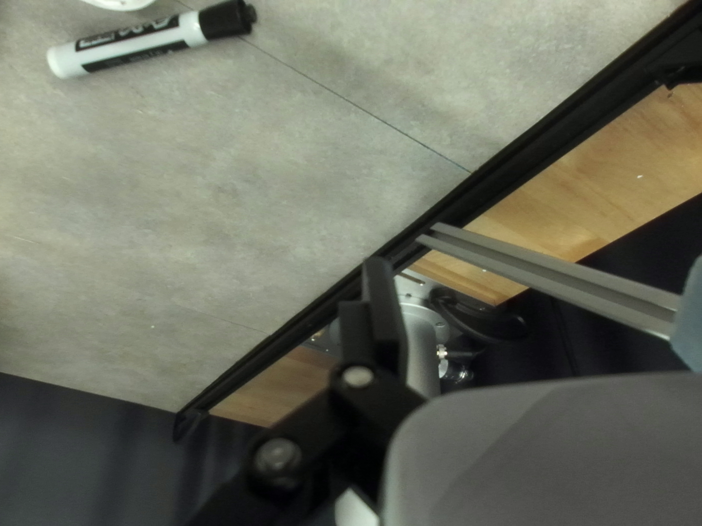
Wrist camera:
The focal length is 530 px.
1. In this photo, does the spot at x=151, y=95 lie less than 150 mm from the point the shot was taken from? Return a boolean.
False
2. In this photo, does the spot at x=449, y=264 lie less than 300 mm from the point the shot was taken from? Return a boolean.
False
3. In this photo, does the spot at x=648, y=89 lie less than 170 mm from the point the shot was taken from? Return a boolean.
False
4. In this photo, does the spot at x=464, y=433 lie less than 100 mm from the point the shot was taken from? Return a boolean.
True
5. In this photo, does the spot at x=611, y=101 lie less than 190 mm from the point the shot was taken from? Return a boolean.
False
